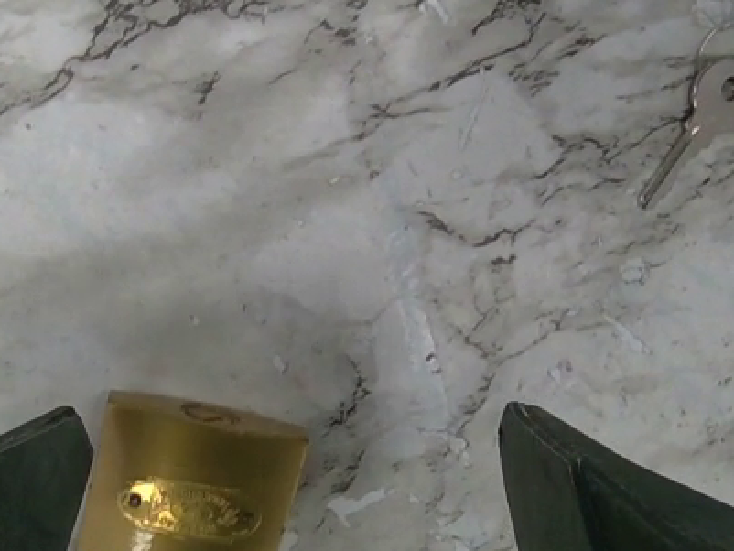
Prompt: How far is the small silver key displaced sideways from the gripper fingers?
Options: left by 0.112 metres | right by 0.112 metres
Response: right by 0.112 metres

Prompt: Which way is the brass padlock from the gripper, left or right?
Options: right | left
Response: left

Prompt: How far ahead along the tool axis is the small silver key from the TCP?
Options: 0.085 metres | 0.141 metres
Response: 0.085 metres

